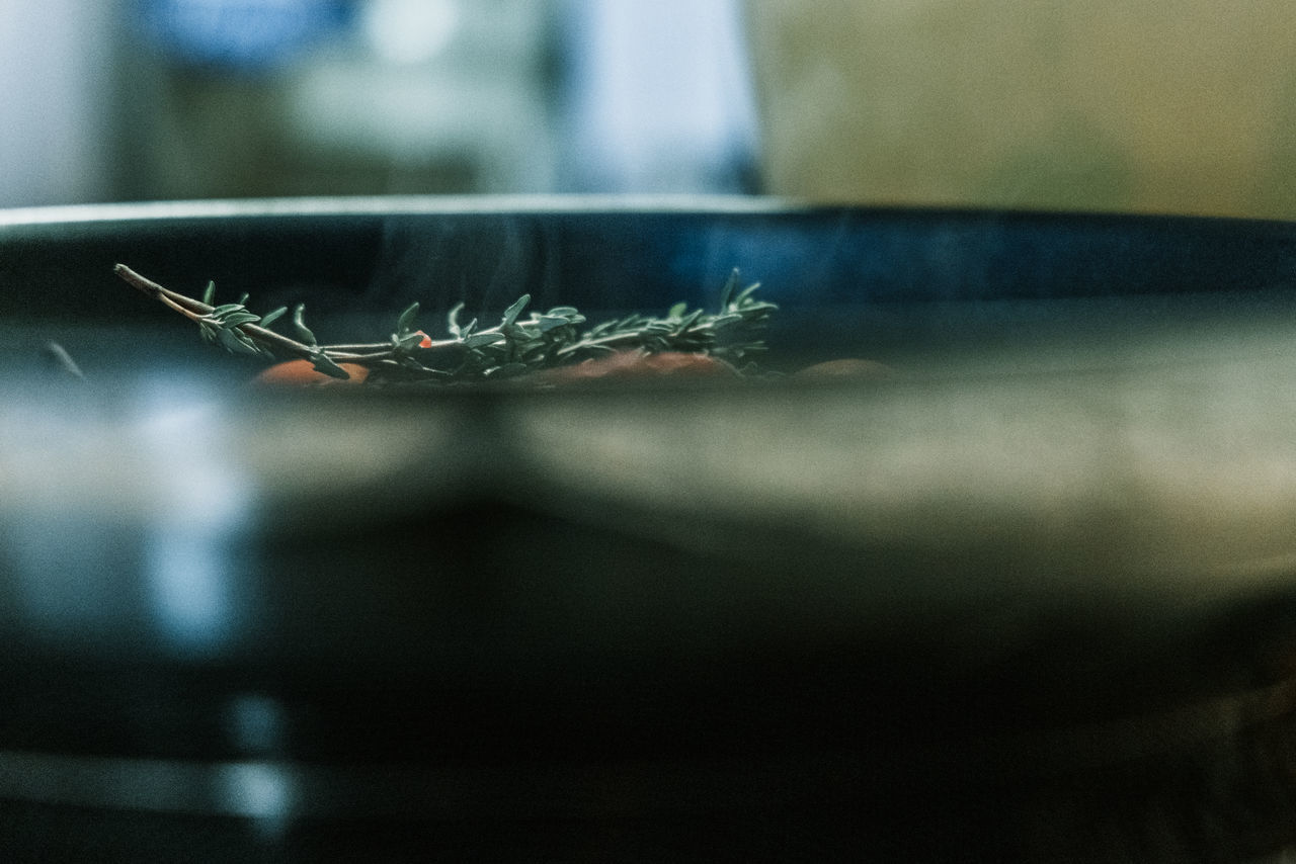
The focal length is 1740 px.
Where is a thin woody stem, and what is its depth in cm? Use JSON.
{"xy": [260, 332], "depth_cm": 25.0}
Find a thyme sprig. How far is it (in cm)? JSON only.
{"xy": [482, 342], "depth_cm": 25.5}
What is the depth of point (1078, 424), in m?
0.163
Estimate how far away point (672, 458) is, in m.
0.160
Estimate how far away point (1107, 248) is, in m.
0.277
